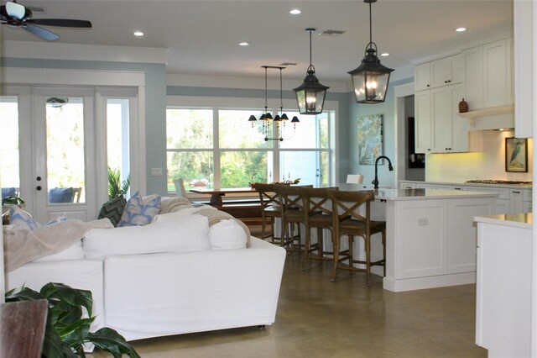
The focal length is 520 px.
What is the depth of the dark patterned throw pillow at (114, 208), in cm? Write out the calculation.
Endpoints: (122, 194), (111, 222)
Physical size ≈ 30.7 cm
Apparent size = √((122 − 111)² + (222 − 194)²) = 30 px
Distance from the camera = focal length × physical size / apparent size = 520 × 30.7 / 30 = 532.1 cm
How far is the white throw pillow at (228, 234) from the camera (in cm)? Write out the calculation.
Endpoints: (208, 234), (247, 234)
Physical size ≈ 26.0 cm
Apparent size = 247 − 208 = 39 px
Distance from the camera = focal length × physical size / apparent size = 520 × 26.0 / 39 = 346.7 cm
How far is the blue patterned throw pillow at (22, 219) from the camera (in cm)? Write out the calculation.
Endpoints: (9, 217), (40, 225)
Physical size ≈ 20.3 cm
Apparent size = √((40 − 9)² + (225 − 217)²) = 32 px
Distance from the camera = focal length × physical size / apparent size = 520 × 20.3 / 32 = 329.9 cm
